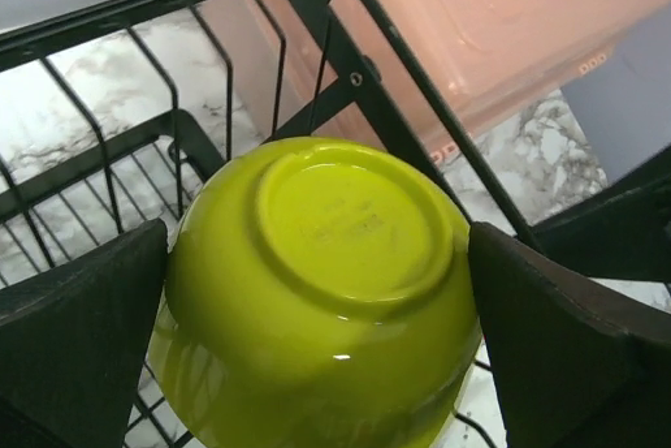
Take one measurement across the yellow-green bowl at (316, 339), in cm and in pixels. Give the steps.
Real span ~ 8.2 cm
Edges: (168, 276), (475, 350)
Span in the image = sqrt((475 - 168)**2 + (350 - 276)**2) = 316 px
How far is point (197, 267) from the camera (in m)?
0.126
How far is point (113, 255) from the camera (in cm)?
11.4
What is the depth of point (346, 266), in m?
0.123
